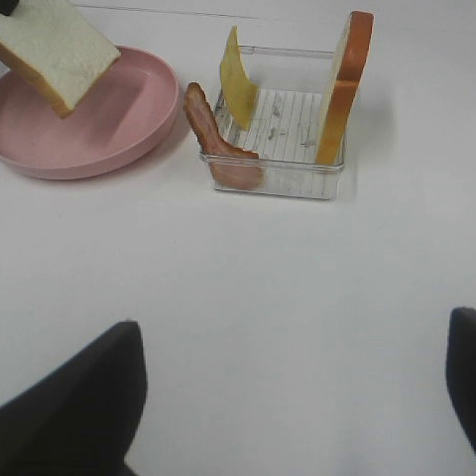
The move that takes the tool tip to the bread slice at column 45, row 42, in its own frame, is 21 cm left, 6 cm up and 39 cm forward.
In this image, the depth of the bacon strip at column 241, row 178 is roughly 46 cm.
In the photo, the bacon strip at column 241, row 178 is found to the left of the gripper.
